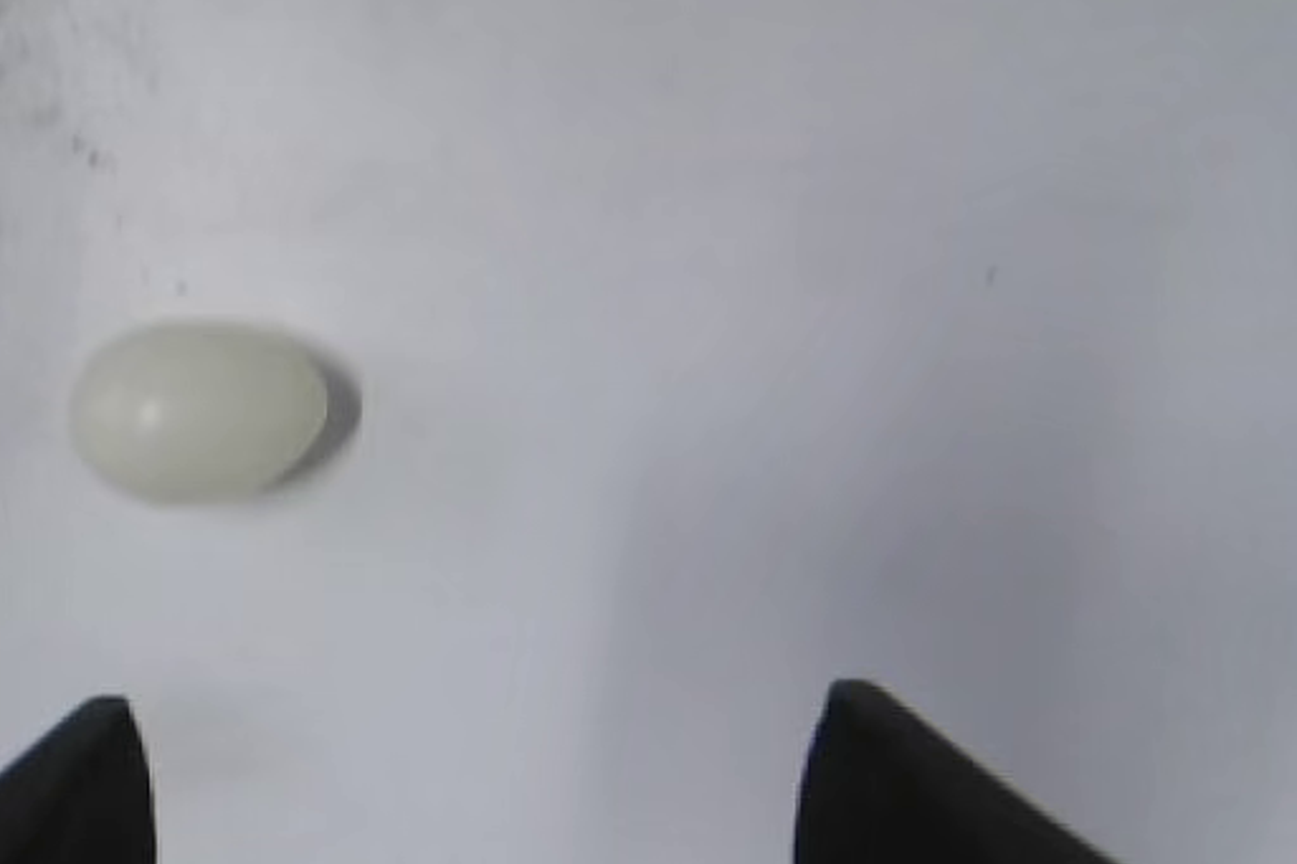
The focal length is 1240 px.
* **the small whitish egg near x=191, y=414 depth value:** 0.270 meters
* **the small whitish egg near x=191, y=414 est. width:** 0.057 meters
